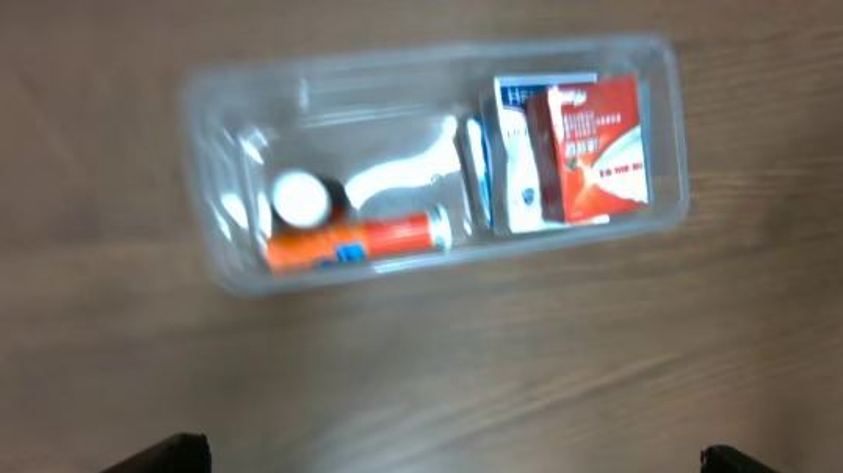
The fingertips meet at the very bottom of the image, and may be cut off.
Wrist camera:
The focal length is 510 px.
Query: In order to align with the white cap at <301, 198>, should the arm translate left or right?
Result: Left
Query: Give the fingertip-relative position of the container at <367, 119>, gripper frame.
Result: 2.6 inches left, 0.5 inches up and 13.6 inches forward
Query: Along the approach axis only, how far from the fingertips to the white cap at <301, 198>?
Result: Roughly 9.9 inches
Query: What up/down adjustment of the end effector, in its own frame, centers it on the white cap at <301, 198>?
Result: 0.9 inches down
